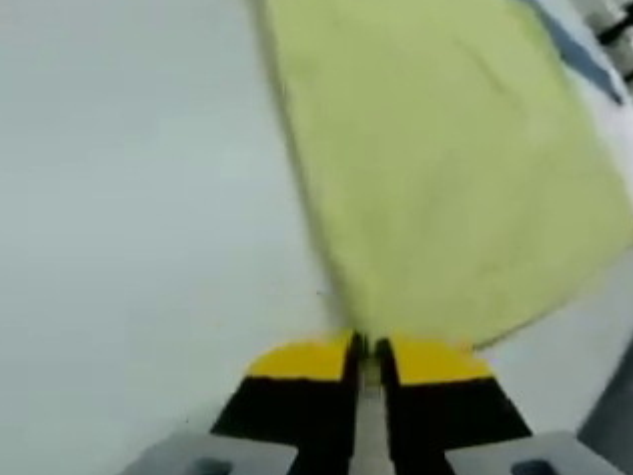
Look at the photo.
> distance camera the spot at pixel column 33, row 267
93 millimetres
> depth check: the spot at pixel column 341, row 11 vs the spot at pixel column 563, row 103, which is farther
The spot at pixel column 563, row 103
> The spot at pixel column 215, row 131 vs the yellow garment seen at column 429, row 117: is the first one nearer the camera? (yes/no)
Yes
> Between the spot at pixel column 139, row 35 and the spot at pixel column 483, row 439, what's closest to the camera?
The spot at pixel column 483, row 439
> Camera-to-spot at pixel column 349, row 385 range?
93 millimetres
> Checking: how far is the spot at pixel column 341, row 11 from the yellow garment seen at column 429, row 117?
73 millimetres
